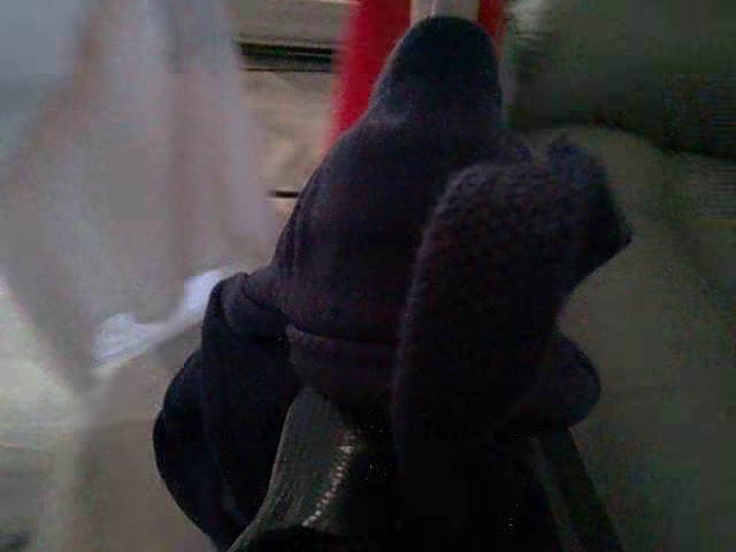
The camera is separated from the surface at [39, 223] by 20in.
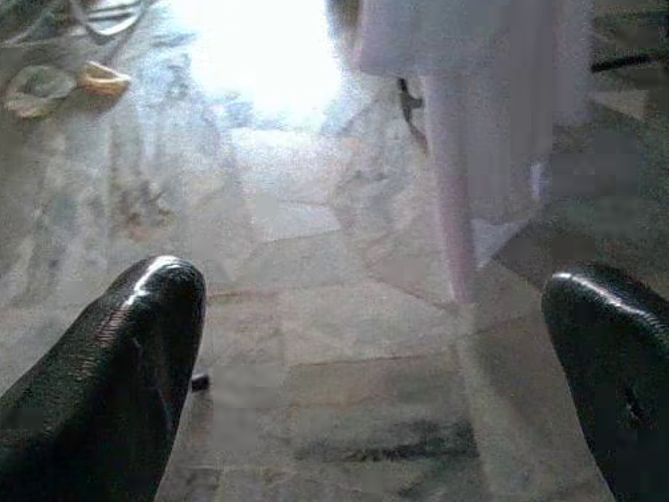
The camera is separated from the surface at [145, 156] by 48in.
